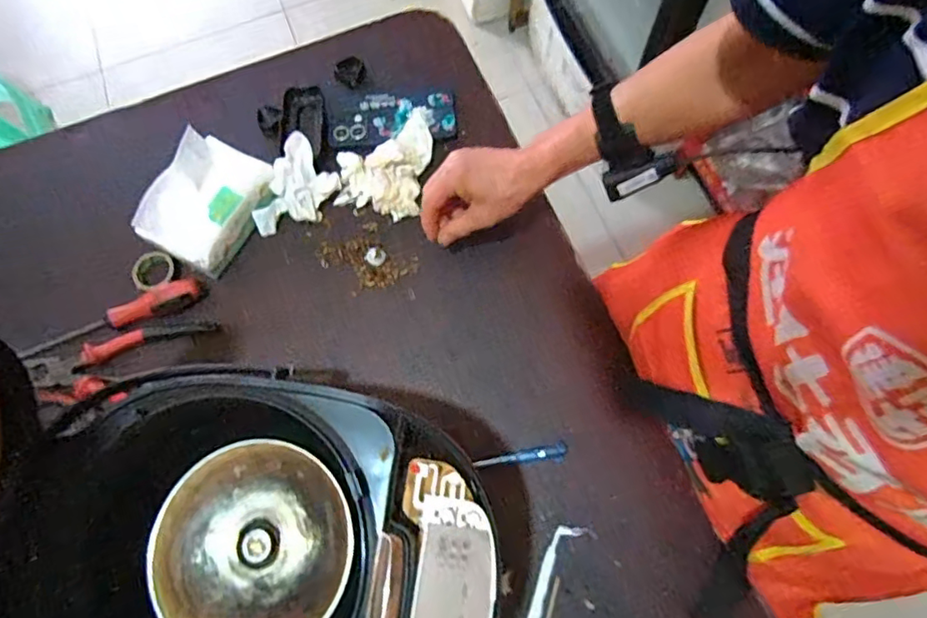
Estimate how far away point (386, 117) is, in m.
0.699
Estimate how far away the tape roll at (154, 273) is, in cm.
64.0
